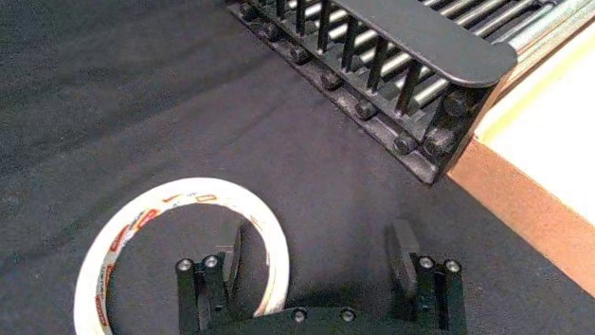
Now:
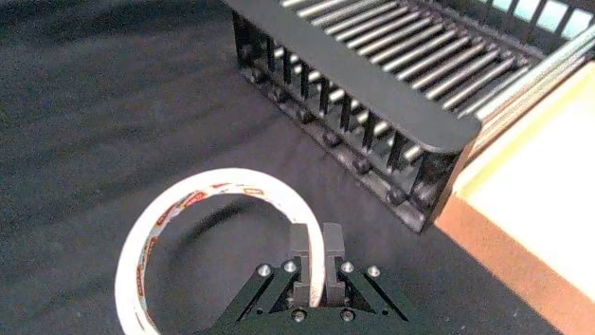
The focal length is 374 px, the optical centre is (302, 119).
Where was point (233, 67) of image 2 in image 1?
[219, 4]
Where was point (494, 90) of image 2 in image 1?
[516, 28]
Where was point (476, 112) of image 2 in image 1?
[509, 41]
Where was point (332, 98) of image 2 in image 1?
[332, 36]
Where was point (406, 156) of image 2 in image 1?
[417, 99]
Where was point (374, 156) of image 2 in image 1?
[380, 99]
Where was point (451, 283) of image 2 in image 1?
[466, 240]
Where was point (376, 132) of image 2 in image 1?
[383, 72]
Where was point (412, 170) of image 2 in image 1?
[424, 114]
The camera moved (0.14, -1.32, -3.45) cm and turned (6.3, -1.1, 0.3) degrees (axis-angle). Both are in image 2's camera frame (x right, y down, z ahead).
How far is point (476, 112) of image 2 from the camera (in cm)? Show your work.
Same point in image 1: (509, 41)
Lens distortion: small
With the camera's turn undone = (509, 41) rotated by (-6.3, 1.1, -0.3) degrees = (515, 81)
Shift in x = 515 - 476 = 39 px
Pixels from centre = 515 - 302 = 213 px
Depth = (focal length · move right - pixels from centre · move ahead) / shift = (374 · 0.14 - 213 · (-3.45)) / 39 = (52.36 - (-734.85)) / 39 = 787.21 / 39 = 20.2 cm
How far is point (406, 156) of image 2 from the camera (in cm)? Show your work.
Same point in image 1: (417, 99)
Lens distortion: small
With the camera's turn undone = (417, 99) rotated by (-6.3, 1.1, -0.3) degrees = (425, 140)
Shift in x = 425 - 406 = 19 px
Pixels from centre = 425 - 302 = 123 px
Depth = (focal length · move right - pixels from centre · move ahead) / shift = (374 · 0.14 - 123 · (-3.45)) / 19 = (52.36 - (-424.35)) / 19 = 476.71 / 19 = 25.1 cm
